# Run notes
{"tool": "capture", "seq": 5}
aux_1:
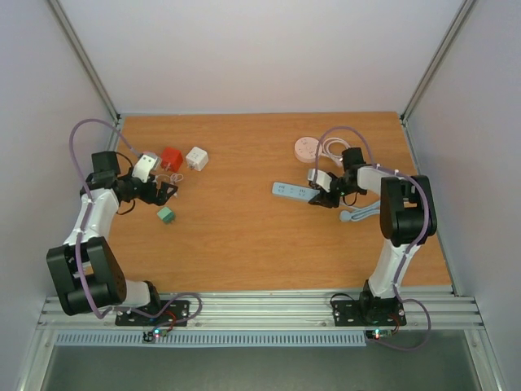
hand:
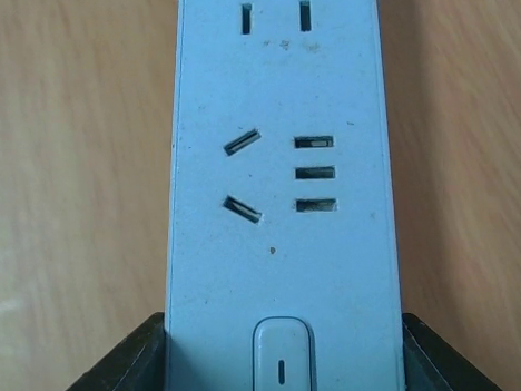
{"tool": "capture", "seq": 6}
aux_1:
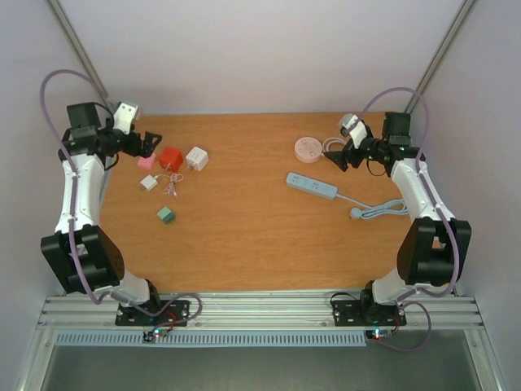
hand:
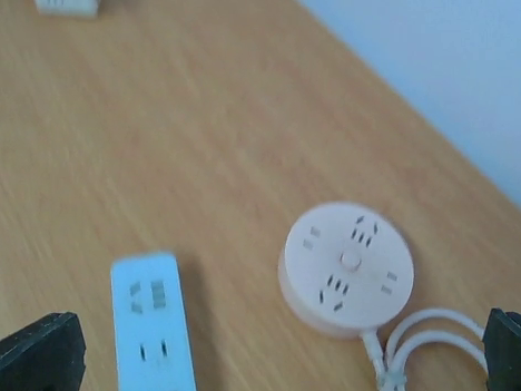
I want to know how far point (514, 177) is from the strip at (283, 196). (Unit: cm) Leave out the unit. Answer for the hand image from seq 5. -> 6.9
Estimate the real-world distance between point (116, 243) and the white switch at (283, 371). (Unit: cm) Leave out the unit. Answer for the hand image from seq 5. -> 5.7
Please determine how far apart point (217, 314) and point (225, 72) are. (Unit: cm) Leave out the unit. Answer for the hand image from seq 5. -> 4.8
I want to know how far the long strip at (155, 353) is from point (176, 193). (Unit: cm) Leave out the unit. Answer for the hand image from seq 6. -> 13.7
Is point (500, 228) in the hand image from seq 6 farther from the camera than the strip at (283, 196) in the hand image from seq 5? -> yep
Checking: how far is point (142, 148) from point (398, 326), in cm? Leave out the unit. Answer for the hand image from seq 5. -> 7.7
